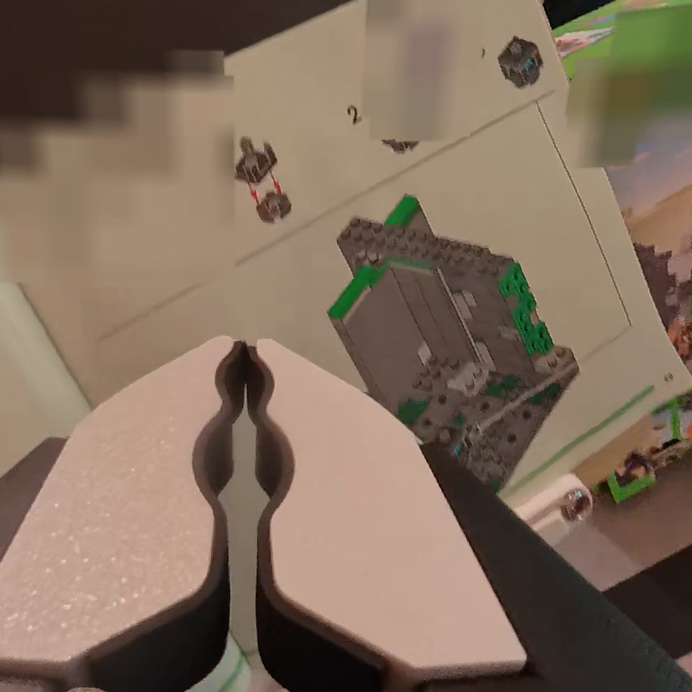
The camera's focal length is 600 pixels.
depth check: pixel (268, 246) vs pixel (361, 540), which is farther

Comparing how far pixel (268, 246) and pixel (361, 540) are from the camera, the farther is pixel (268, 246).

Work out how far pixel (598, 552) is from the camera's viewpoint. Give it in centimeters.

The estimated depth of pixel (598, 552) from the camera is 39.3 centimeters.

Check if pixel (516, 93) is closer to camera than pixel (304, 187). Write 1 for yes and 0 for no.

0

Between pixel (516, 93) and pixel (598, 552), what's the distance? Give it in centimeters.

The distance of pixel (516, 93) from pixel (598, 552) is about 29.1 centimeters.

Estimate depth: pixel (598, 299). Give it in centimeters.

The estimated depth of pixel (598, 299) from the camera is 23.7 centimeters.

please estimate depth for pixel (630, 436)
Give it in centimeters.

Pixel (630, 436) appears at a camera distance of 25.7 centimeters.

Can you estimate how far pixel (598, 299) is from pixel (304, 187)? Give it in centimeters.

The direct distance between pixel (304, 187) and pixel (598, 299) works out to 11.8 centimeters.

what is distance between pixel (630, 436) and pixel (268, 246)
Give it in centimeters.

The segment joining pixel (630, 436) and pixel (268, 246) has a length of 16.6 centimeters.

